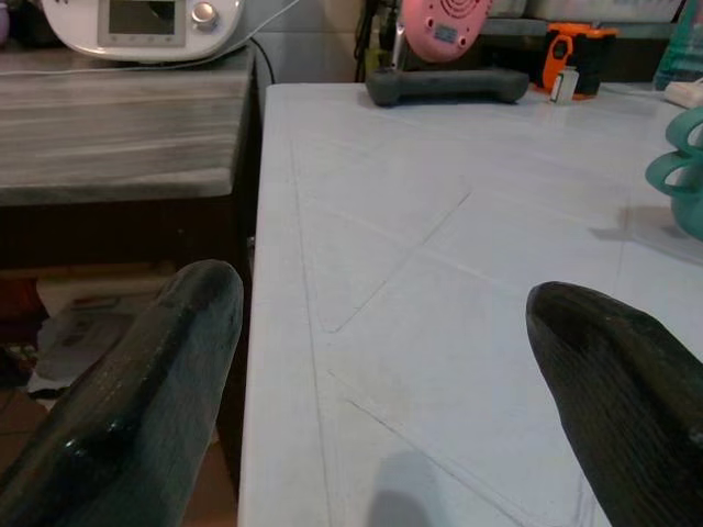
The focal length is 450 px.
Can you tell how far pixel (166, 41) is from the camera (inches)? 24.7 inches, roughly.
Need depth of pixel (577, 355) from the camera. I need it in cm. Pixel (577, 355) sits about 8.1 centimeters away.
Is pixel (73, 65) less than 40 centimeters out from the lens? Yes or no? No.
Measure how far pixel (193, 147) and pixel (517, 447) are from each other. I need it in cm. Close to 35.8 centimeters.
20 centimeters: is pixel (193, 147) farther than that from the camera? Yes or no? Yes.
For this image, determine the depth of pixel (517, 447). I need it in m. I'd say 0.159 meters.
